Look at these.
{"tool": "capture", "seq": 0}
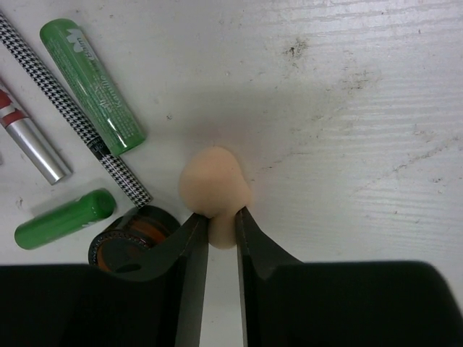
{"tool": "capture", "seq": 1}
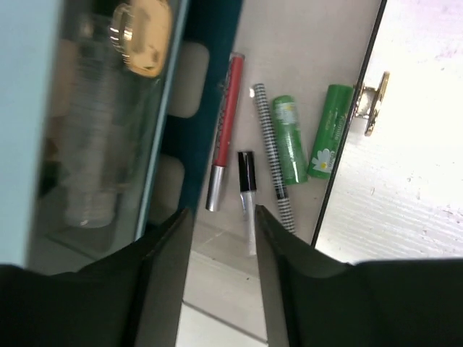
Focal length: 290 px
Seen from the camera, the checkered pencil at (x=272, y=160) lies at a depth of 23.5 cm.
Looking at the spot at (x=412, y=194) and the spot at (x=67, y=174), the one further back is the spot at (x=412, y=194).
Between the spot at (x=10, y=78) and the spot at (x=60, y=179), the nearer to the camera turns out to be the spot at (x=10, y=78).
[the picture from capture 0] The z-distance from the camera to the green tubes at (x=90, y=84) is 13.6 cm.
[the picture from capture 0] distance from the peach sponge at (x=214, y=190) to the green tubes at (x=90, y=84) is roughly 7.8 cm
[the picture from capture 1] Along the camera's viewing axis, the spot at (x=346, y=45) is 21.5 cm out.
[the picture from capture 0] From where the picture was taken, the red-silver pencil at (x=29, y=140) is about 16.0 cm away.
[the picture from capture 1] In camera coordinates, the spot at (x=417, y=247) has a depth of 20.5 cm.
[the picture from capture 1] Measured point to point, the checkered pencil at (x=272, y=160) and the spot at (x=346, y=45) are 10.4 cm apart.
